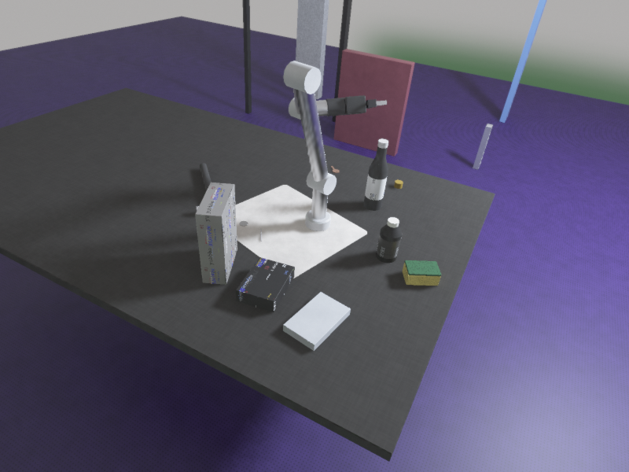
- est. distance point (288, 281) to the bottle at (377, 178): 0.5 meters.
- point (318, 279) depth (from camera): 1.1 meters.
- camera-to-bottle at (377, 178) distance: 1.4 meters.
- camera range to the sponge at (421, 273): 1.1 meters.
